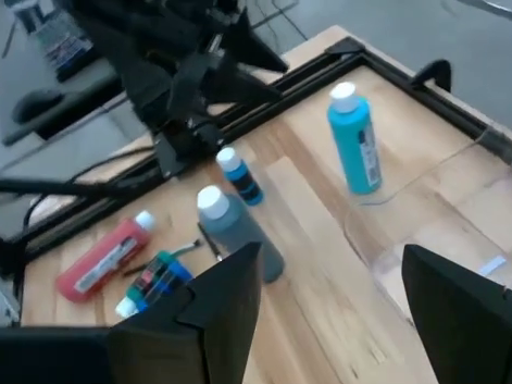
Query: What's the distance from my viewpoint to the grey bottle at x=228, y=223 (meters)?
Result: 0.360 meters
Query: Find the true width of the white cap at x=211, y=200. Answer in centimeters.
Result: 3.4 centimeters
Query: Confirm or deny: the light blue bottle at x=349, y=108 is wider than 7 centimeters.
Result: no
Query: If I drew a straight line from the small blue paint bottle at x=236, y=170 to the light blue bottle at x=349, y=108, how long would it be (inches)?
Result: 7.3 inches
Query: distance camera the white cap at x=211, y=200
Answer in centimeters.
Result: 35.1 centimeters
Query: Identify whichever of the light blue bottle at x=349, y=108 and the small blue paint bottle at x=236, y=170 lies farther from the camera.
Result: the small blue paint bottle
